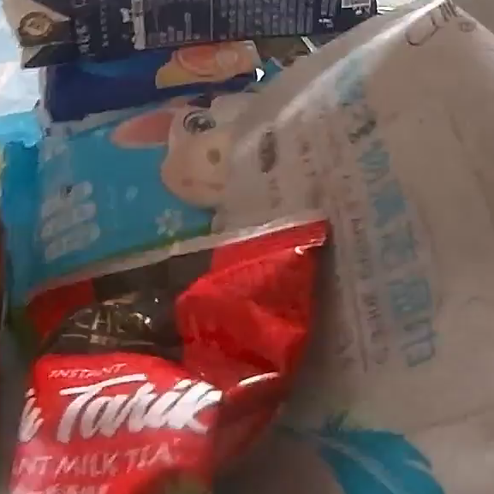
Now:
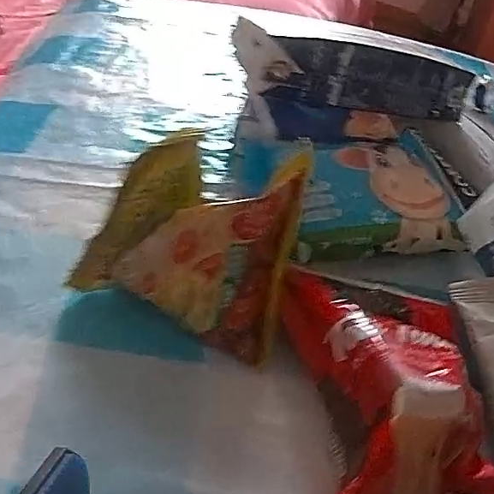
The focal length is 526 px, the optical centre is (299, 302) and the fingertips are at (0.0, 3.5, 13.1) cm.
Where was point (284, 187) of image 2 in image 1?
out of view
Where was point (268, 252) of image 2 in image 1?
out of view
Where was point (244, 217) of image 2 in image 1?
out of view
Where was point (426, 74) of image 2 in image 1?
out of view
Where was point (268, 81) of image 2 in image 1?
[30, 46]
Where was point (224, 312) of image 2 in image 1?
out of view
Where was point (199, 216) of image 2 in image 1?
out of view
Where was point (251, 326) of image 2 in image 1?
out of view
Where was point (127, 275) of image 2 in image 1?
out of view
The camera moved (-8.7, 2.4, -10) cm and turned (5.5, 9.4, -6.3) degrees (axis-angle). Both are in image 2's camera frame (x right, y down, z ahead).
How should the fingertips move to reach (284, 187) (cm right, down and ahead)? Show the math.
In image 1: out of view, so can't triangulate
Estimated depth ≈ 18.7 cm
Right of the camera = (x - centre x) · depth / focal length = (284 - 299) · 18.7 / 526 = -0.5 cm
Down from the camera = (y - centre y) · depth / focal length = (187 - 302) · 18.7 / 526 = -4.1 cm
Offset = (right, down, depth) - fingertips = (-0.5, -4.1, 18.7) - (0.0, 3.5, 13.1) = (-0.5, -7.6, 5.6) cm
Would the fingertips close on that exact spot? no
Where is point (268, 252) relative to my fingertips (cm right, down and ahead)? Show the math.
In image 1: out of view, so can't triangulate
Estimated depth ≈ 18.6 cm
Right of the camera = (x - centre x) · depth / focal length = (268 - 299) · 18.6 / 526 = -1.1 cm
Down from the camera = (y - centre y) · depth / focal length = (252 - 302) · 18.6 / 526 = -1.8 cm
Offset = (right, down, depth) - fingertips = (-1.1, -1.8, 18.6) - (0.0, 3.5, 13.1) = (-1.1, -5.3, 5.5) cm
Would the fingertips close on that exact spot? no
